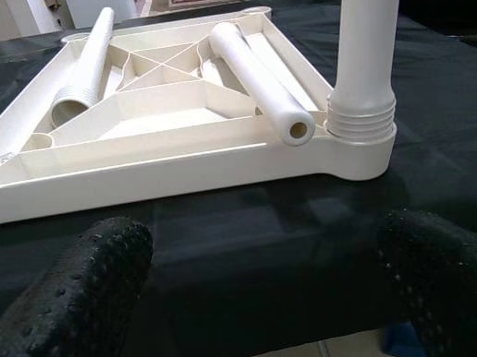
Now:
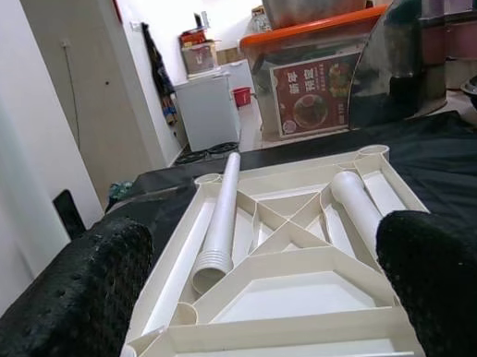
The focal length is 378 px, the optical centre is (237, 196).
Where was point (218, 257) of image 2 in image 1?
[80, 92]
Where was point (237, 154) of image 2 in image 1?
[110, 9]
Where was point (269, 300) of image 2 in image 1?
[136, 131]
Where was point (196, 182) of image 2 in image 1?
[64, 40]
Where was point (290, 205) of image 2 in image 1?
[168, 55]
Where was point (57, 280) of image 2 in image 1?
on the gripper
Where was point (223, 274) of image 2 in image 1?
[85, 108]
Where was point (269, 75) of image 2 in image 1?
out of view
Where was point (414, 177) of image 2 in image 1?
[296, 37]
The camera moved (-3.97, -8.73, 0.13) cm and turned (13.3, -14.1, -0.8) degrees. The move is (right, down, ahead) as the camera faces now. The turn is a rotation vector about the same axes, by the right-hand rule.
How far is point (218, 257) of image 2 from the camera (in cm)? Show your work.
Match in image 1: (80, 92)
Lens distortion: small
Without the rotation = (80, 92) rotated by (-13.3, 14.1, 0.8) degrees = (185, 185)
Parallax in y = 185 - 257 = -72 px
Pixels from centre = 185 - 196 = -11 px
Depth = (focal length × move down - pixels from centre × move ahead) / parallax = (378 × (-8.73) - (-11) × 0.13) / (-72) = (-3299.94 - (-1.43)) / (-72) = -3298.51 / (-72) = 45.8 cm
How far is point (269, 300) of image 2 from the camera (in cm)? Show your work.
Match in image 1: (136, 131)
Lens distortion: small
Without the rotation = (136, 131) rotated by (-13.3, 14.1, 0.8) degrees = (233, 220)
Parallax in y = 220 - 300 = -80 px
Pixels from centre = 220 - 196 = 24 px
Depth = (focal length × move down - pixels from centre × move ahead) / parallax = (378 × (-8.73) - 24 × 0.13) / (-80) = (-3299.94 - 3.12) / (-80) = -3303.06 / (-80) = 41.3 cm
